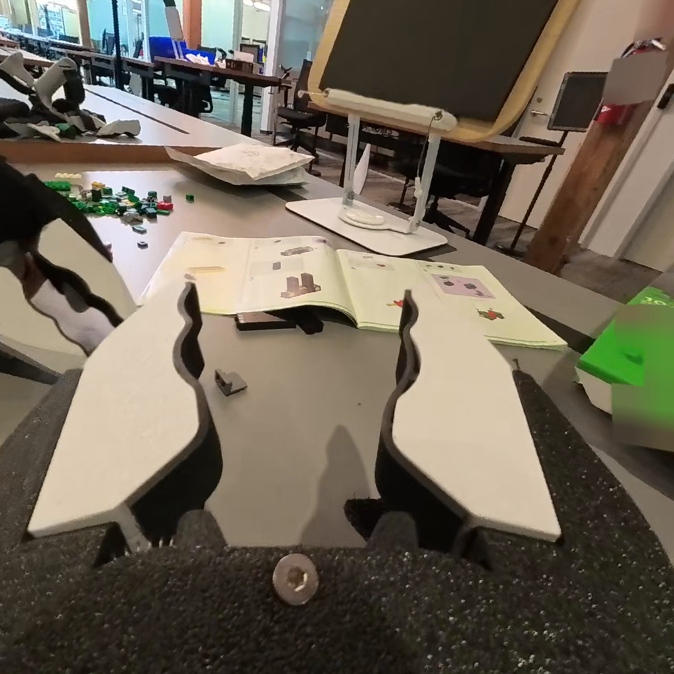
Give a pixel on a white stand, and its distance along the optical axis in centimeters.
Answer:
(387, 223), 61.5 centimeters

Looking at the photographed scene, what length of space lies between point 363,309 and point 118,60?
190.34 inches

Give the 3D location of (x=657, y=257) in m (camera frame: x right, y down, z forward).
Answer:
(2.432, -0.645, 3.200)

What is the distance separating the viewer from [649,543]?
64mm

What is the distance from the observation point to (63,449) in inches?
2.62

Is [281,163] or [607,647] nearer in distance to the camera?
[607,647]

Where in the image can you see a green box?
(660, 355)

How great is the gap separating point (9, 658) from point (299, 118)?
4039 mm

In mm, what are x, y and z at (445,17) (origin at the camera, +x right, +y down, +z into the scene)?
(125, -382, 448)

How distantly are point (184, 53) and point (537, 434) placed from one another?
166.11 inches

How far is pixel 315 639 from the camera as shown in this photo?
0.047 m

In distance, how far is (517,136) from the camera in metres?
3.552

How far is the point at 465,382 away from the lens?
0.089 meters

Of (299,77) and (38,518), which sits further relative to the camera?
(299,77)

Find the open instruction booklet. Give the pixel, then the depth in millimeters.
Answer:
[338, 281], 389 millimeters

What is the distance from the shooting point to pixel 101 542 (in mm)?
55

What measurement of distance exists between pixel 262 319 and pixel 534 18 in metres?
0.418

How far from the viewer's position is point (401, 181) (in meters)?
4.431

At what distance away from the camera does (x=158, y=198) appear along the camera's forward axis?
0.535 meters
